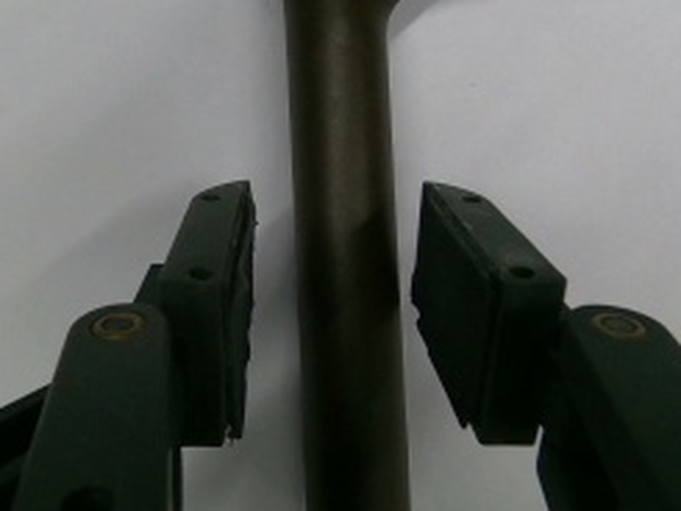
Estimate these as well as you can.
- Distance (the dark handle at [346, 248], the spot at pixel [371, 184]): 0.4 inches
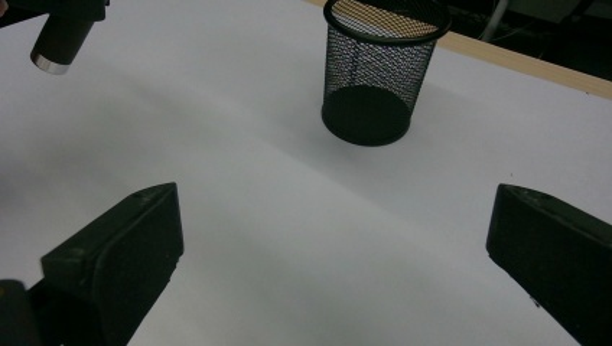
- Distance (the spot at pixel [95, 154], the spot at pixel [449, 126]): 12.3 inches
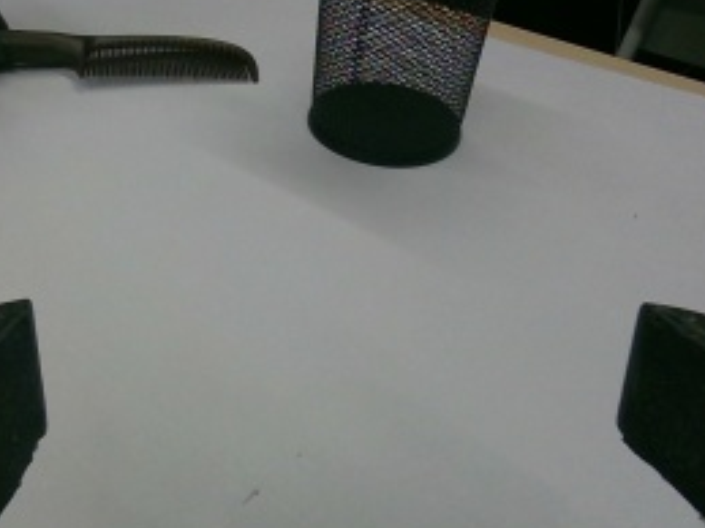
- Distance (the spot at pixel [118, 385], the comb at [110, 50]): 9.2 inches
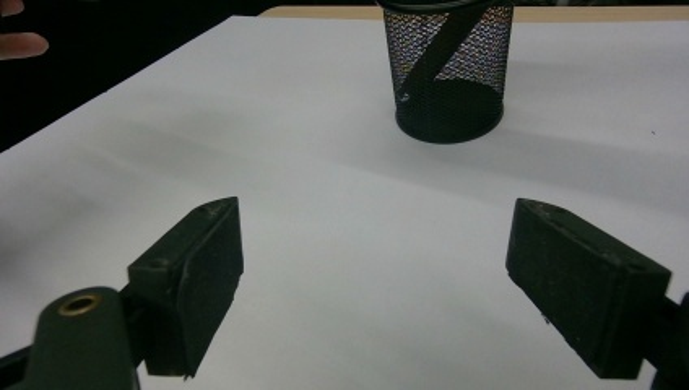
- Distance (the comb handle at [434, 52], the cup at [447, 72]): 0.6 inches
